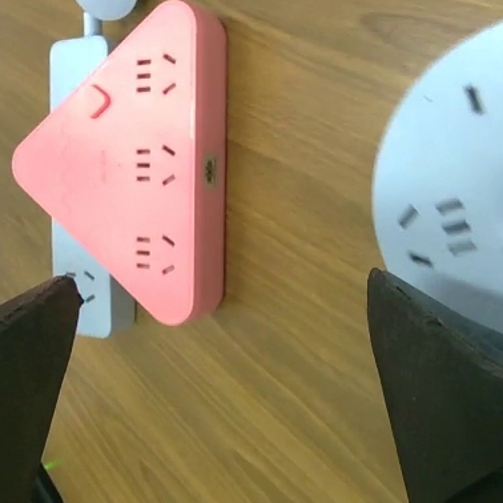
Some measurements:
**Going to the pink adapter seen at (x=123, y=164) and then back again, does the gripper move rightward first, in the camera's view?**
No.

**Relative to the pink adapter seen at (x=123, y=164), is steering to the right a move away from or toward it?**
Away from.

